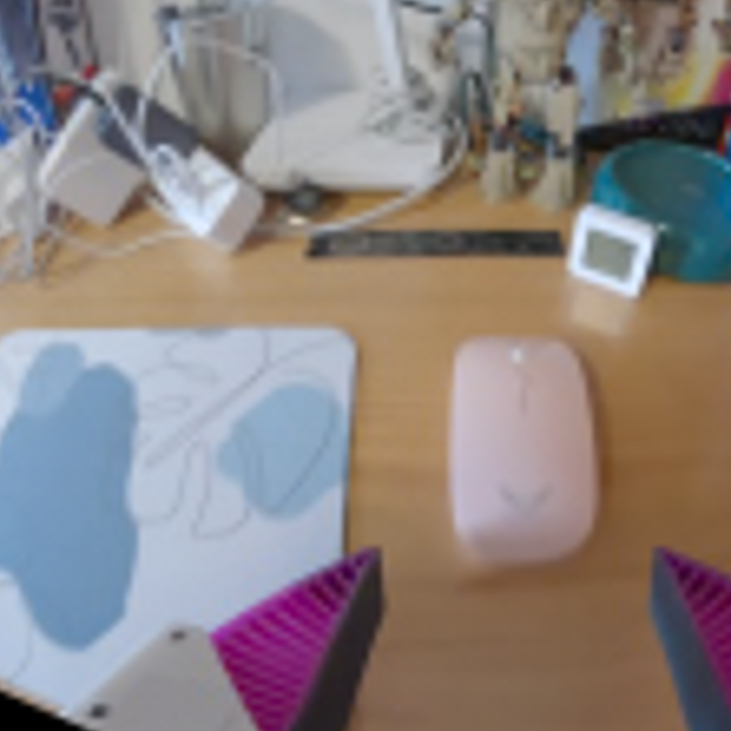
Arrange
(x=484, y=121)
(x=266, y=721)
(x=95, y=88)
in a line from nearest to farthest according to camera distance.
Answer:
1. (x=266, y=721)
2. (x=95, y=88)
3. (x=484, y=121)

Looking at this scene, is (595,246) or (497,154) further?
(497,154)

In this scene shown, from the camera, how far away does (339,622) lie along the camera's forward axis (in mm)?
117

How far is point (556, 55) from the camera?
0.297 meters

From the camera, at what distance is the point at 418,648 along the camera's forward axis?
19.9 centimetres

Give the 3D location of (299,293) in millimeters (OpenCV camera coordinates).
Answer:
(-39, -41, 331)

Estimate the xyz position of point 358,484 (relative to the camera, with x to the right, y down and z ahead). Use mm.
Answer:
(-4, 51, 249)

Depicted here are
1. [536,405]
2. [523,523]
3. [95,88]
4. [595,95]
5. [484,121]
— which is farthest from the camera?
[484,121]

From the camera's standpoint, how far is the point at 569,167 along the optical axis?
1.121 ft

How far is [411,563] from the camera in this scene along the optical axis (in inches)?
8.74

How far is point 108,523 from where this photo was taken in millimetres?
246

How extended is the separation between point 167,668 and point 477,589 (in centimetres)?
14.5

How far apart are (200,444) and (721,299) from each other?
299 mm

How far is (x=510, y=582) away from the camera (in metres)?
0.210

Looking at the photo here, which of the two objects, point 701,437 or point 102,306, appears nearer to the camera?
point 701,437

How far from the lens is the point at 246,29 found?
1.189 feet

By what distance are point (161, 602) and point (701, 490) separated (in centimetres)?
24.1

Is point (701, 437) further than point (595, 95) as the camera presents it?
No

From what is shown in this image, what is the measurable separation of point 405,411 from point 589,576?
113 millimetres

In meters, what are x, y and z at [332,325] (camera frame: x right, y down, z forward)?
(-0.018, -0.021, 0.311)

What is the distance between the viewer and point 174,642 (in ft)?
0.342

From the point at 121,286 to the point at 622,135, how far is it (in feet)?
1.244

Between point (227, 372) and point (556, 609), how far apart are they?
0.195 m
